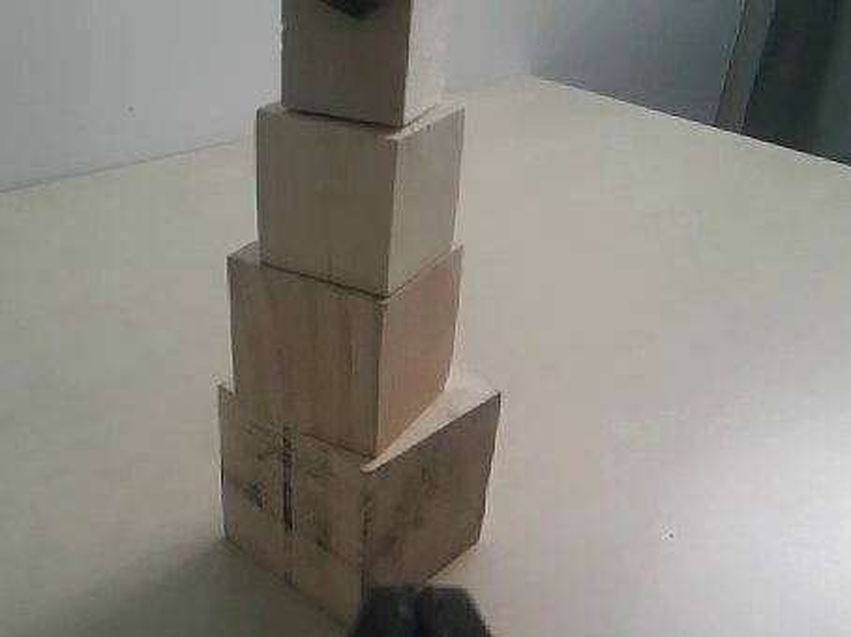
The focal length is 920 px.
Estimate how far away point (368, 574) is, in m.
0.348
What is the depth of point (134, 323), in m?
0.549
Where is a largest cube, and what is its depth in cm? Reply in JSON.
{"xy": [338, 523], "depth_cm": 34.0}
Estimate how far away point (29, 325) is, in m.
0.539
